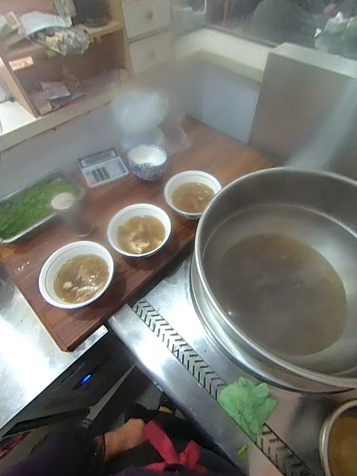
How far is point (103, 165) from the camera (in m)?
0.862
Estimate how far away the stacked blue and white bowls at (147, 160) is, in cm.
82.5
